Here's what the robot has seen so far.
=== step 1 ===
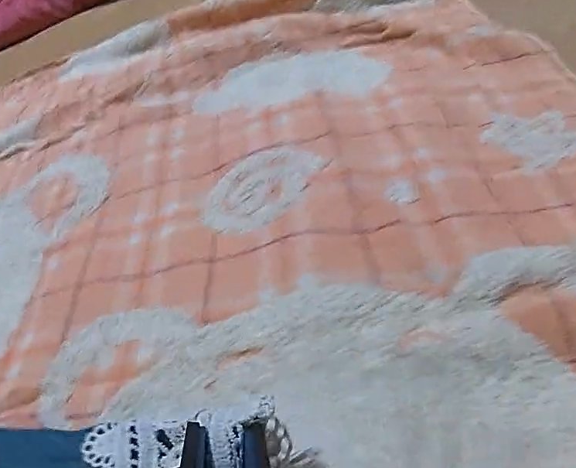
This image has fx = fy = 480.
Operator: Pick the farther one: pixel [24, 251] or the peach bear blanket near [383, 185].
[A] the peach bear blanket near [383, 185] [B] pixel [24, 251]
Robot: B
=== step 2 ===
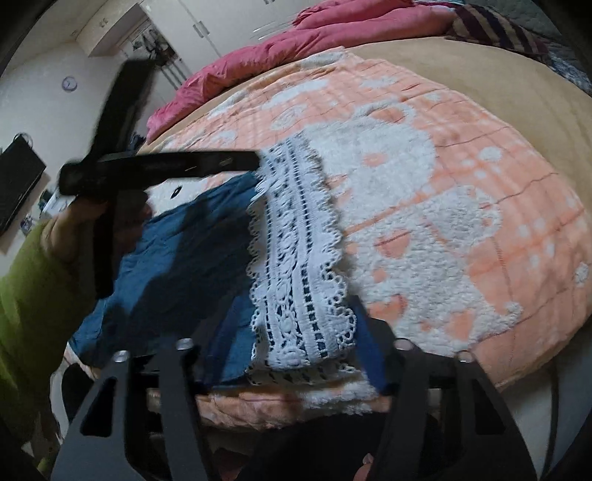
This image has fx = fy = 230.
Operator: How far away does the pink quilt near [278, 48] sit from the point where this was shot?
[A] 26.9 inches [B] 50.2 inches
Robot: A
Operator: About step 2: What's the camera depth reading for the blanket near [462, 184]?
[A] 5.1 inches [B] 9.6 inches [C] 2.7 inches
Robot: A
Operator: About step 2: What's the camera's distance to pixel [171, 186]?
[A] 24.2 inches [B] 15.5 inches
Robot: B
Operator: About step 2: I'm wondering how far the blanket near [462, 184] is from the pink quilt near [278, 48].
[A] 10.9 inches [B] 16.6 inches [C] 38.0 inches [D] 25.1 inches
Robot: C
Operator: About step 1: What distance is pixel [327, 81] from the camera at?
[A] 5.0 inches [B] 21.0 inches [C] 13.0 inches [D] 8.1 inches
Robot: C
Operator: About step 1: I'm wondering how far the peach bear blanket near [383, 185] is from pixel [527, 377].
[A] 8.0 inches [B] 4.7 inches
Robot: B
